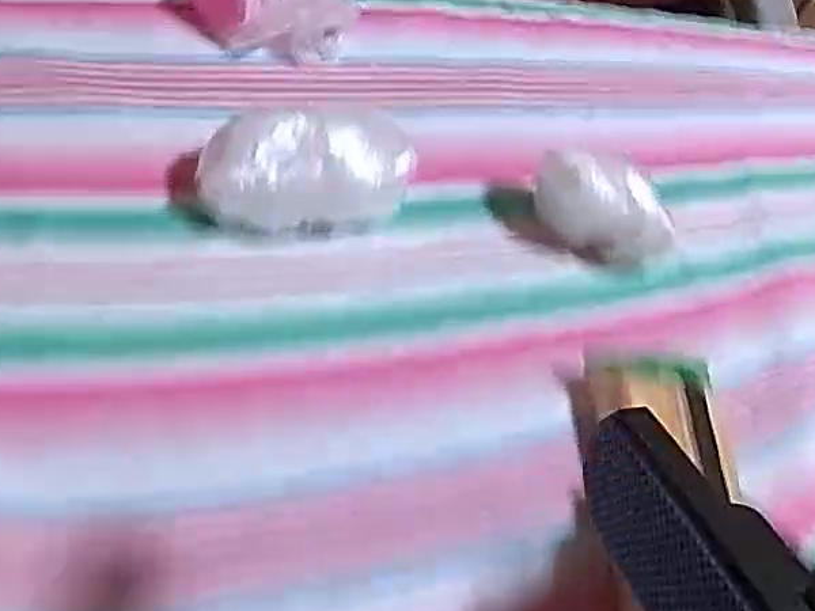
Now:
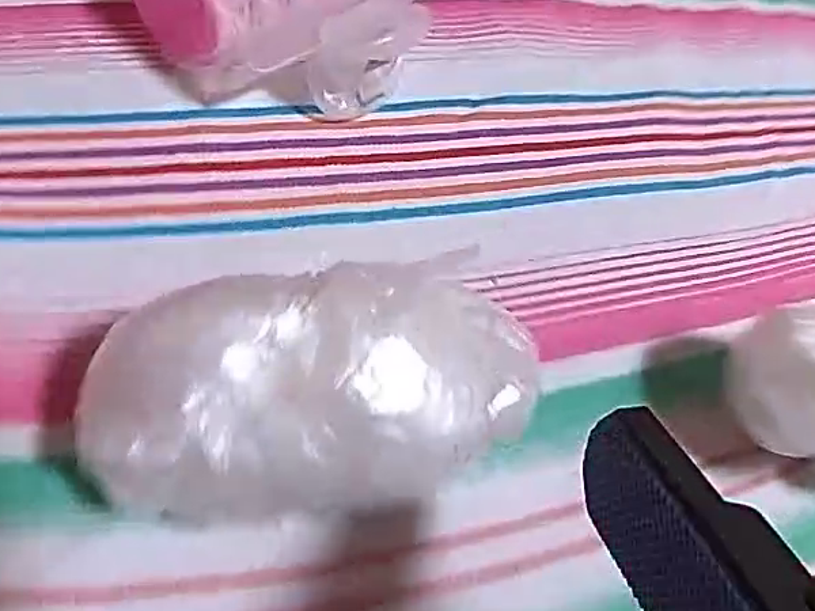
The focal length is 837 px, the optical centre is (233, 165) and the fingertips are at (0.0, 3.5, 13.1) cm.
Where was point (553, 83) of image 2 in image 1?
[432, 55]
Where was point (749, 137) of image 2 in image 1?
[562, 87]
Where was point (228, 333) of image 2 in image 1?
[275, 124]
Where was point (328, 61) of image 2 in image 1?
[302, 33]
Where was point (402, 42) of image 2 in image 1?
[342, 28]
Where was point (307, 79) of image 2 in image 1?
[290, 42]
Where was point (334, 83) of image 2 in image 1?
[306, 45]
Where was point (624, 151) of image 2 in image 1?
[476, 91]
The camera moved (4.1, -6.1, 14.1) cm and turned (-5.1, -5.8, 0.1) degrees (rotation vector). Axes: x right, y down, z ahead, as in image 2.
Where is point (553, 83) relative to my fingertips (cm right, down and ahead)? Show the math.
In image 1: (432, 55)
Lens distortion: large, but it mostly cancels out here
With the camera's turn undone = (432, 55) rotated by (5.1, 5.8, -0.1) degrees = (528, -27)
Disparity in y = -27 - 83 = -110 px
Pixels from centre = -27 - 165 = -192 px
Depth = (focal length * move down - pixels from centre * move ahead) / disparity = (837 * (-6.1) - (-192) * 14.1) / (-110) = (-5105.7 - (-2707.2)) / (-110) = -2398.5 / (-110) = 21.8 cm
Right of the camera ~ 8.8 cm
Down from the camera ~ -2.2 cm
From the fingertips = (right, down, depth) - fingertips = (8.8, -2.2, 21.8) - (0.0, 3.5, 13.1) = (8.8, -5.7, 8.7) cm
Is that point where the fingertips would close? no
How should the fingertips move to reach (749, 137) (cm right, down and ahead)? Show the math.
In image 1: (562, 87)
Lens distortion: large, but it mostly cancels out here
With the camera's turn undone = (562, 87) rotated by (5.1, 5.8, -0.1) degrees = (669, 5)
Disparity in y = 5 - 137 = -132 px
Pixels from centre = 5 - 165 = -160 px
Depth = (focal length * move down - pixels from centre * move ahead) / disparity = (837 * (-6.1) - (-160) * 14.1) / (-132) = (-5105.7 - (-2256)) / (-132) = -2849.7 / (-132) = 21.6 cm
Right of the camera ~ 15.4 cm
Down from the camera ~ -0.8 cm
From the fingertips = (right, down, depth) - fingertips = (15.4, -0.8, 21.6) - (0.0, 3.5, 13.1) = (15.4, -4.3, 8.5) cm
Is that point where the fingertips would close? no
